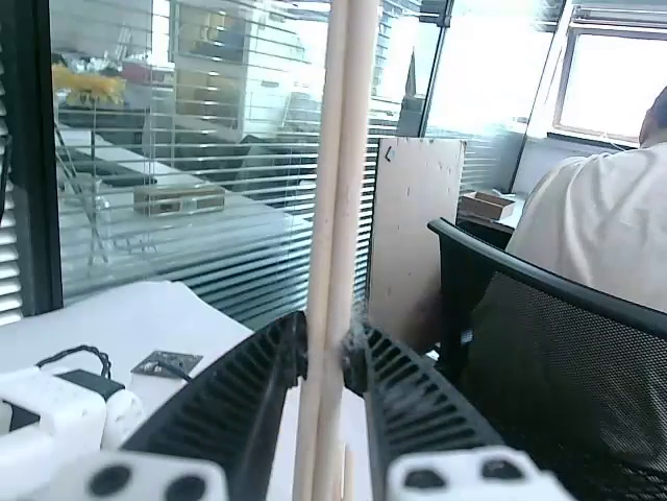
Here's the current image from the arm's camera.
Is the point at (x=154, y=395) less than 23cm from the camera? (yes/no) No.
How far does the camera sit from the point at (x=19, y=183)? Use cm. 57.9cm.
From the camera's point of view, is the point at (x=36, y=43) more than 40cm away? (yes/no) Yes.
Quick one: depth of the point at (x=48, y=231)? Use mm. 615mm.
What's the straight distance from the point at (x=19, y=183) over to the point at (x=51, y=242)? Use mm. 86mm.
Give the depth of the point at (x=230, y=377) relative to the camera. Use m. 0.103m.
